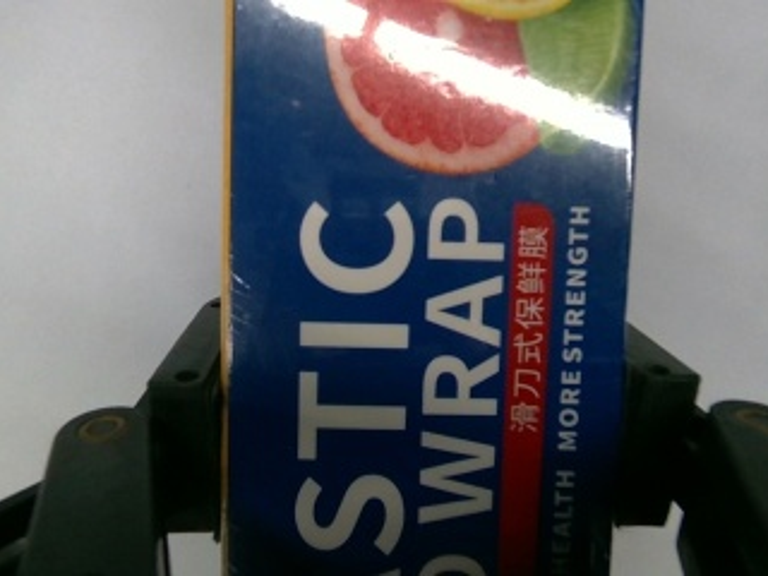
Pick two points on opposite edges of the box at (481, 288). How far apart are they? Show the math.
Actual span ≈ 4.6 cm
Opposite edges: (226, 288), (625, 288)
Span in pixels = 625 - 226 = 399 px
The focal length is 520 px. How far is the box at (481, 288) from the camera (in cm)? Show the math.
Distance from the camera = focal length × actual span / span in pixels = 520 × 4.6 / 399 = 6.0 cm
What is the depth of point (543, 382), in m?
0.061
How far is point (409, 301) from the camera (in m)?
0.061
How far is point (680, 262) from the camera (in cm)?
12.2
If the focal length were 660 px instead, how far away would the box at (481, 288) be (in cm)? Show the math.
Distance from the camera = focal length × actual span / span in pixels = 660 × 4.6 / 399 = 7.6 cm
